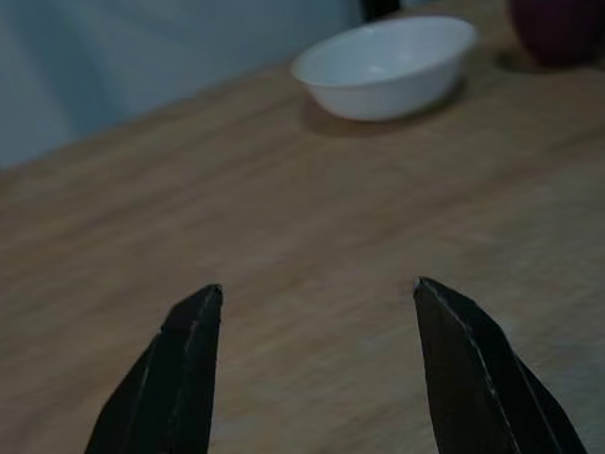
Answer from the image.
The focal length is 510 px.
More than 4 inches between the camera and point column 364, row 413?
yes
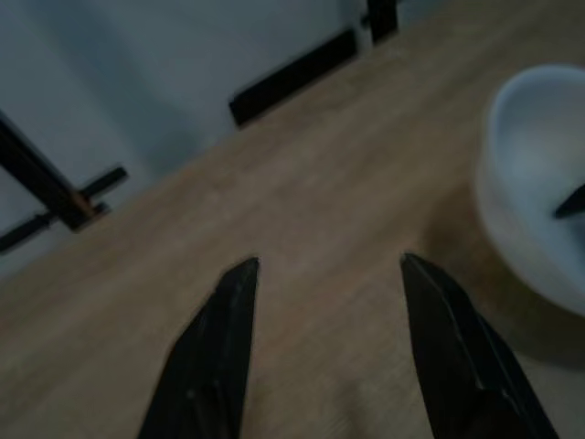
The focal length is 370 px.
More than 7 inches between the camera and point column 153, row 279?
yes
